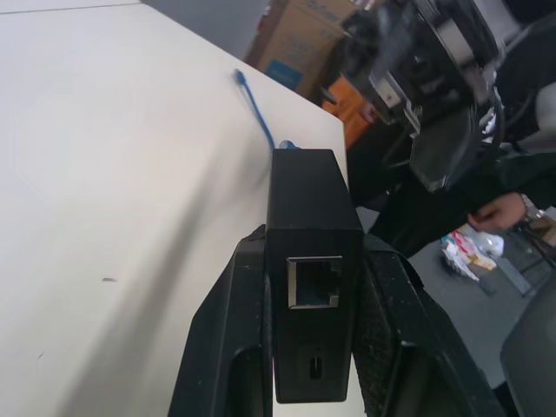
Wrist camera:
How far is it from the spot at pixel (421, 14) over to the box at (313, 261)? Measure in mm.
approx 146 millimeters
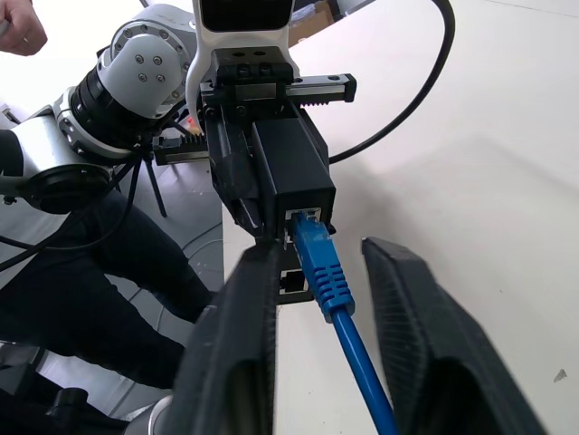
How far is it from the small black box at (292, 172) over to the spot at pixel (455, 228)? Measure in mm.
approx 158 millimeters
